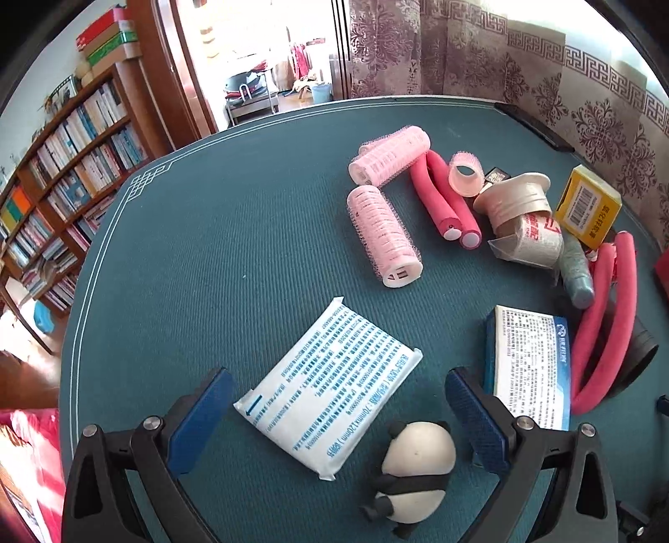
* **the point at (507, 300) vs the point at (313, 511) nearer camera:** the point at (313, 511)
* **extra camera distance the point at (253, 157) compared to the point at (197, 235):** 6 cm
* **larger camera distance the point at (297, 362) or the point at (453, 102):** the point at (453, 102)
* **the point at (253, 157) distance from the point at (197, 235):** 12 cm
